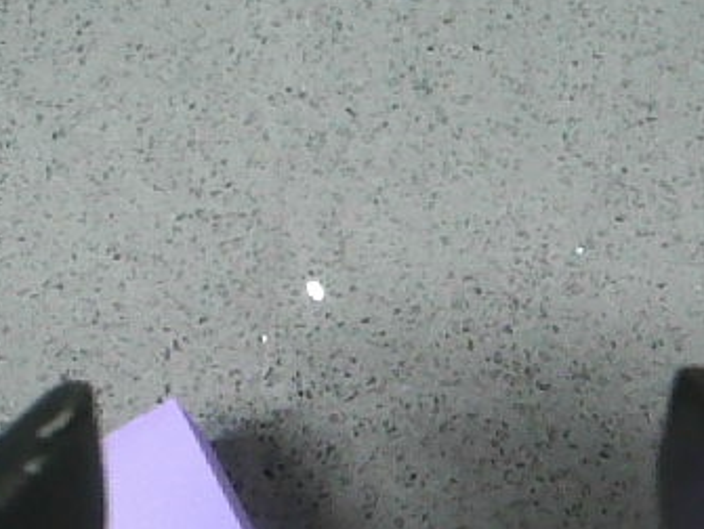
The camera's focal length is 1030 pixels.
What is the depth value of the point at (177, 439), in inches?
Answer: 9.7 inches
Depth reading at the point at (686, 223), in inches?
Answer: 12.9 inches
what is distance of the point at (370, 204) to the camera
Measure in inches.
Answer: 13.0 inches
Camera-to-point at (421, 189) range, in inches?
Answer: 13.0 inches
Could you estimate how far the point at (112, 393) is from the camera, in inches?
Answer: 12.2 inches
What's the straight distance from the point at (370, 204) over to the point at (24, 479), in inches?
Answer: 9.4 inches
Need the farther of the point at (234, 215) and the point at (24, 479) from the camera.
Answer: the point at (234, 215)
